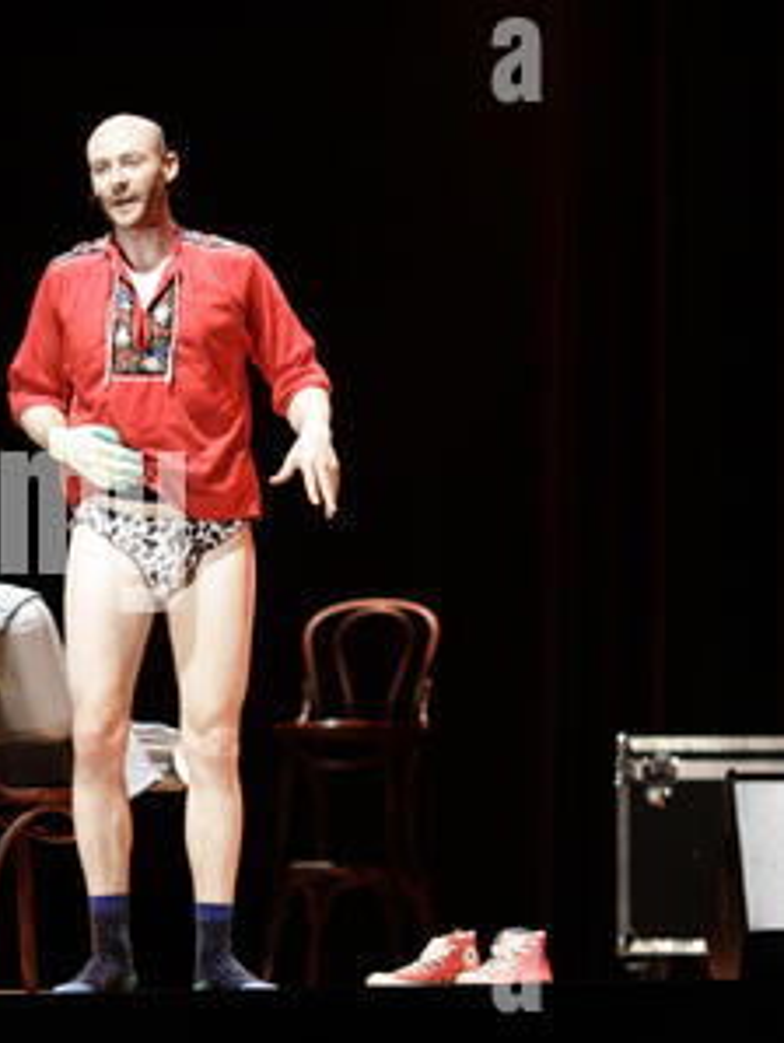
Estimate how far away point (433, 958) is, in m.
8.54
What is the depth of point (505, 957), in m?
8.52
